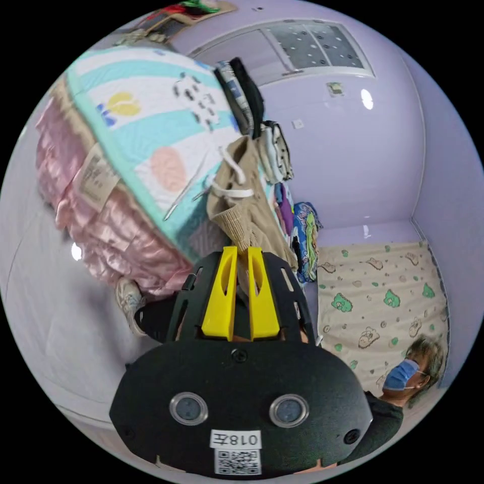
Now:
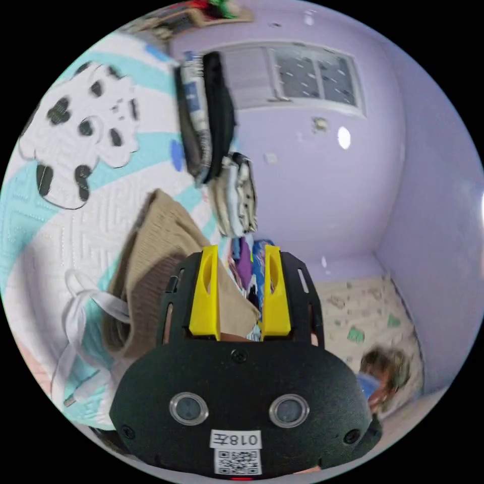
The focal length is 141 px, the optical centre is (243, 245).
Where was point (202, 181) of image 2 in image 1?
[251, 138]
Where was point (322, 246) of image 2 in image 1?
[360, 207]
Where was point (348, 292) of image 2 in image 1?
[386, 255]
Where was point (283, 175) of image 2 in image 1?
[313, 139]
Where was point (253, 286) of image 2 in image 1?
[296, 236]
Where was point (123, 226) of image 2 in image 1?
[222, 148]
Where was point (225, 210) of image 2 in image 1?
[267, 161]
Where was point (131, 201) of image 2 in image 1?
[222, 139]
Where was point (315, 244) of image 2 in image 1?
[352, 205]
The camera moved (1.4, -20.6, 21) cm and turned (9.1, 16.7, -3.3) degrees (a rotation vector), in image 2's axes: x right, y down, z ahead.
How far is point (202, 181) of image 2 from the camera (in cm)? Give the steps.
In image 1: (251, 138)
Lens distortion: too large to triangulate
Depth by eye: about 41.5 cm
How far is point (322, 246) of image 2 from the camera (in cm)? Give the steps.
In image 1: (360, 207)
Lens distortion: too large to triangulate
Depth by eye: about 219.2 cm
